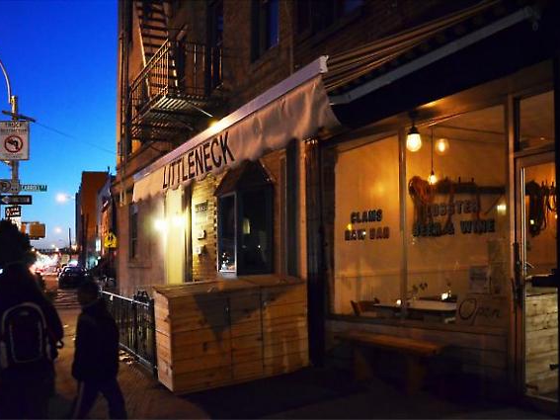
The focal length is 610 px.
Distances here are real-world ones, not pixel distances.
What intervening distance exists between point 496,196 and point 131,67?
54.1 feet

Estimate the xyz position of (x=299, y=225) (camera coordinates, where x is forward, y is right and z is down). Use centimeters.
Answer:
(895, 29, 23)

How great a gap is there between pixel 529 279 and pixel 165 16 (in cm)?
1382

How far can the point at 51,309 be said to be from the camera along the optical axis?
432 cm

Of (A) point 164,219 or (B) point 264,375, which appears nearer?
(B) point 264,375

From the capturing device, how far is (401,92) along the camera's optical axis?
6.36 metres

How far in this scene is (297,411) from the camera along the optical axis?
6050 mm

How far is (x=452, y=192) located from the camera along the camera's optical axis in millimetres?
7889

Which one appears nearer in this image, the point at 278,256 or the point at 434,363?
the point at 434,363

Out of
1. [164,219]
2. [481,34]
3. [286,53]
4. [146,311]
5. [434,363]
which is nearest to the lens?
[481,34]

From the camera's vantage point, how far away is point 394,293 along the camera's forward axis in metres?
7.74

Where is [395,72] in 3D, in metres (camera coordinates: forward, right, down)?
(5.59, 1.07, -1.27)

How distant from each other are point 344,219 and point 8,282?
5.15 metres

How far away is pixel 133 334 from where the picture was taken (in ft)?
30.1

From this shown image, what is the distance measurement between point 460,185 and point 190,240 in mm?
7255

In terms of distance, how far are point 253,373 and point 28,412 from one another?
3532mm

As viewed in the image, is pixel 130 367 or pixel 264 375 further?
pixel 130 367

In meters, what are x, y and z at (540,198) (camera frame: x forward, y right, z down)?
(6.29, 2.71, -0.12)

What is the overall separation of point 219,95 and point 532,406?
346 inches

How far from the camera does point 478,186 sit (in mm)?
7256

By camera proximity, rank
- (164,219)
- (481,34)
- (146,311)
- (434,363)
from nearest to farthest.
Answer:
1. (481,34)
2. (434,363)
3. (146,311)
4. (164,219)

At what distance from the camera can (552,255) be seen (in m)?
6.10

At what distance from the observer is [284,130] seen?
22.1 ft
